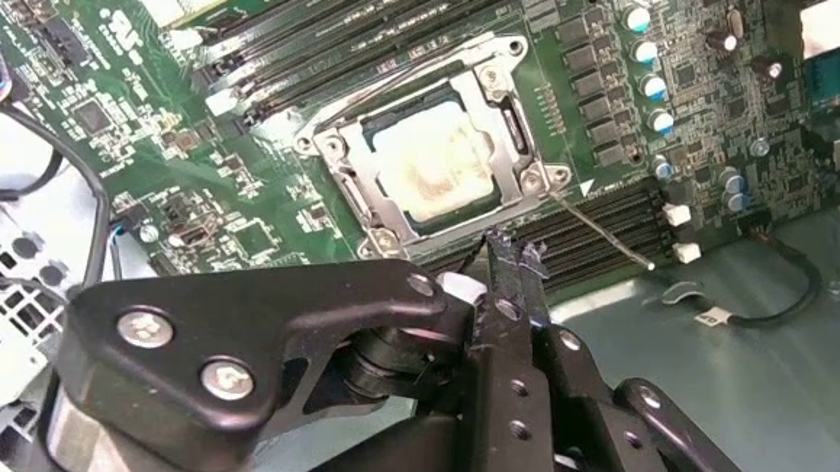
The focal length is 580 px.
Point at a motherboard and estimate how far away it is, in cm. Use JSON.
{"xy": [308, 109], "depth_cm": 23.1}
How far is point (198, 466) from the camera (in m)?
0.068
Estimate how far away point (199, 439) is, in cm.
6.5
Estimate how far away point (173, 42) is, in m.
0.218
